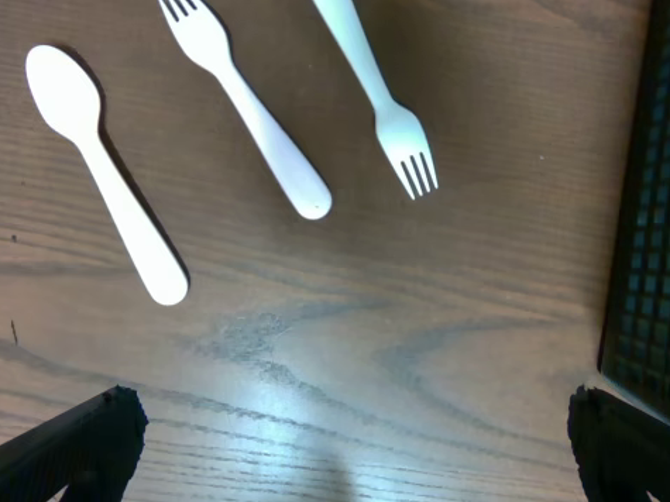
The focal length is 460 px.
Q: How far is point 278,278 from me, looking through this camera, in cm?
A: Approximately 27.2 centimeters.
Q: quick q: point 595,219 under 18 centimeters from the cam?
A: No.
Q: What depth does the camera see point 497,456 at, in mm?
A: Approximately 274 millimeters.
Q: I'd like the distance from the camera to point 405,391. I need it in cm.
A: Approximately 27.3 centimeters.
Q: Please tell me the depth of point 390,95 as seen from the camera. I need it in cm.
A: Approximately 27.3 centimeters.
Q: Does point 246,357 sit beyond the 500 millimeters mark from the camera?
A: No.
